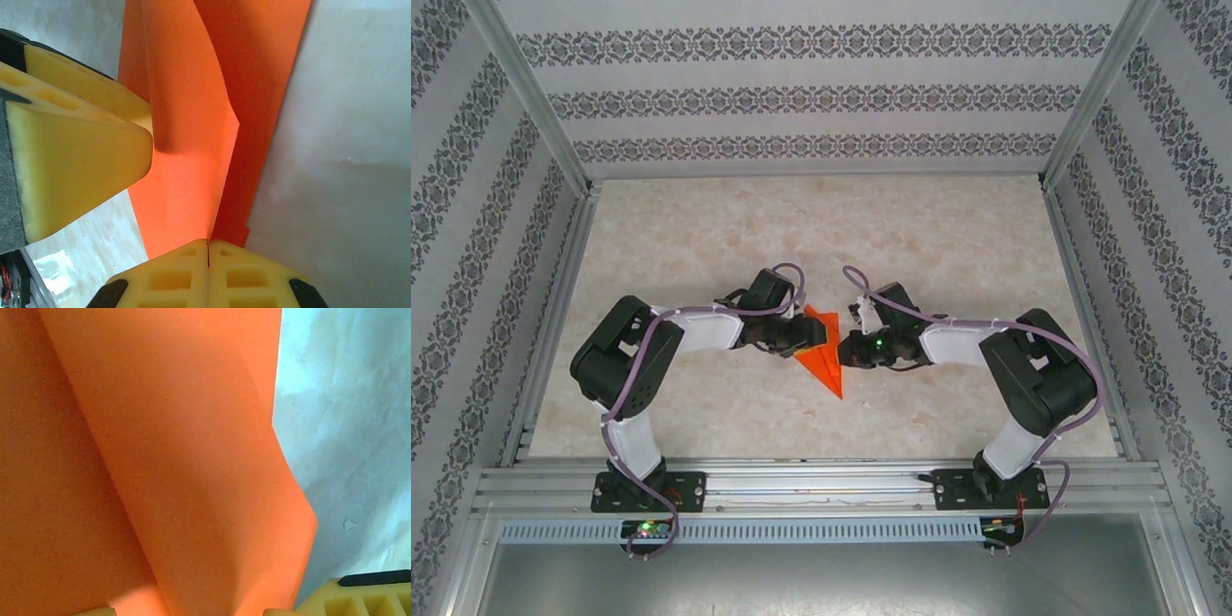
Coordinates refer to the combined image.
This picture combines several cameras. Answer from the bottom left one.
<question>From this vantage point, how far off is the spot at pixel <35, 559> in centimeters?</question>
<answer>7.2 centimeters</answer>
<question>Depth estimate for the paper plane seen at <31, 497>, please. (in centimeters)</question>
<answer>6.9 centimeters</answer>
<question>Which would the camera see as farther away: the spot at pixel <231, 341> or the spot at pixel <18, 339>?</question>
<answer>The spot at pixel <231, 341></answer>
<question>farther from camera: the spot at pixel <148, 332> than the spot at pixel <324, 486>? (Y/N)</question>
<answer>N</answer>
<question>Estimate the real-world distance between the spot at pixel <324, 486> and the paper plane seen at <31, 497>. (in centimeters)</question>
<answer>11.7 centimeters</answer>
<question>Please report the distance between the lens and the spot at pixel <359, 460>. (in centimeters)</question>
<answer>17.0 centimeters</answer>
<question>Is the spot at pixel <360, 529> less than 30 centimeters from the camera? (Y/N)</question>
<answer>Y</answer>
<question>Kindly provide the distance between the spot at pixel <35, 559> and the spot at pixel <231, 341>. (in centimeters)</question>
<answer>6.7 centimeters</answer>
